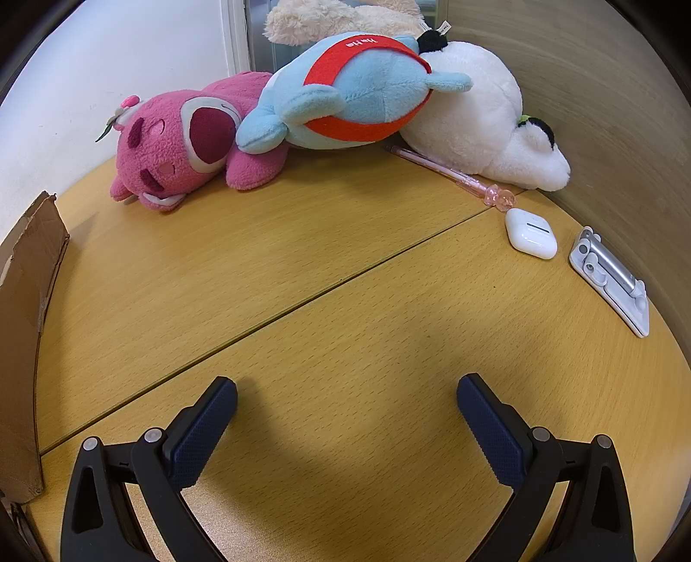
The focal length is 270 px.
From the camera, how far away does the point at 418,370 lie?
0.118 m

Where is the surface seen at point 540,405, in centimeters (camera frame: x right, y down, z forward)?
(10.0, 5.4, 10.1)

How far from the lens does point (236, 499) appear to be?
82mm

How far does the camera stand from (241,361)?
0.395 ft

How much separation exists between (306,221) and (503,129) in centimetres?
18.4

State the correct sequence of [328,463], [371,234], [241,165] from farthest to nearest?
[241,165], [371,234], [328,463]

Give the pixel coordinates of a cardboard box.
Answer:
[22,324]

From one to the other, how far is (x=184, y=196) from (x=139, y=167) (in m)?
0.061

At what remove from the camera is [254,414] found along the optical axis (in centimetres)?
10.6

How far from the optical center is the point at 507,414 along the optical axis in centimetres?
7.3

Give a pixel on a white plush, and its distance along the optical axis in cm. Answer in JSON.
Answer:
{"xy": [480, 126], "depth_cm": 16.2}

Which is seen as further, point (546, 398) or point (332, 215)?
point (332, 215)

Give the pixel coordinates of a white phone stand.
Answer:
(609, 277)

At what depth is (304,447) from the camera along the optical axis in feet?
0.320

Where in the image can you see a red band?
[350, 132]

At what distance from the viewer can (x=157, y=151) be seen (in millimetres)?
151

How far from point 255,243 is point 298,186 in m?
0.077

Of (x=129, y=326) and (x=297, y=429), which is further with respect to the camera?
(x=129, y=326)

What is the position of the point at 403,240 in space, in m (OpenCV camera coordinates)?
(0.038, -0.040, 0.169)

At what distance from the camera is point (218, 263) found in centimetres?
16.0

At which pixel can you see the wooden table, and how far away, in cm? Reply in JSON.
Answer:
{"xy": [346, 281], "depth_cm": 15.0}

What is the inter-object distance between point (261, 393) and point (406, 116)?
0.614 feet

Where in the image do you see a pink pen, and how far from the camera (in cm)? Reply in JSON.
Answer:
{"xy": [449, 173], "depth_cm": 21.8}
